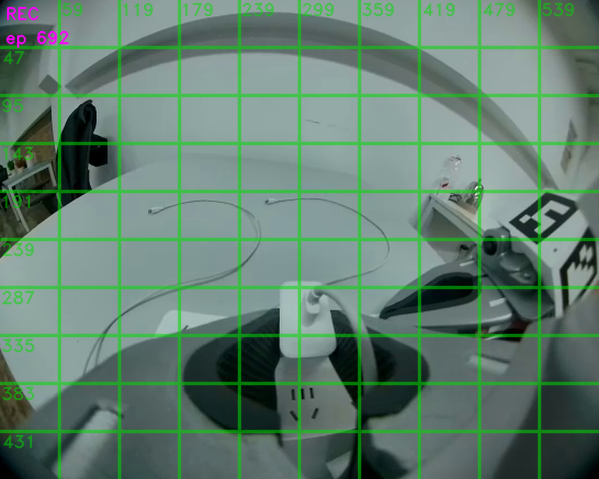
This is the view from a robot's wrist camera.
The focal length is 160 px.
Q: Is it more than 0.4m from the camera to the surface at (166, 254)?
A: no
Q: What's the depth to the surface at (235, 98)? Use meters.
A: 0.714m
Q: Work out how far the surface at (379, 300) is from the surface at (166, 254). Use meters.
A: 0.327m
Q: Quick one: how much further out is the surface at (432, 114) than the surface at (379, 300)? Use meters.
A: 0.443m
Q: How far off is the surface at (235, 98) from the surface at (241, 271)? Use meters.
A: 1.004m
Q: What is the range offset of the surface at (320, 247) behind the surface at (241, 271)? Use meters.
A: 0.073m
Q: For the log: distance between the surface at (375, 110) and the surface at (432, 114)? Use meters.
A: 0.373m
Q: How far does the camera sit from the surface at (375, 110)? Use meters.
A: 0.709m
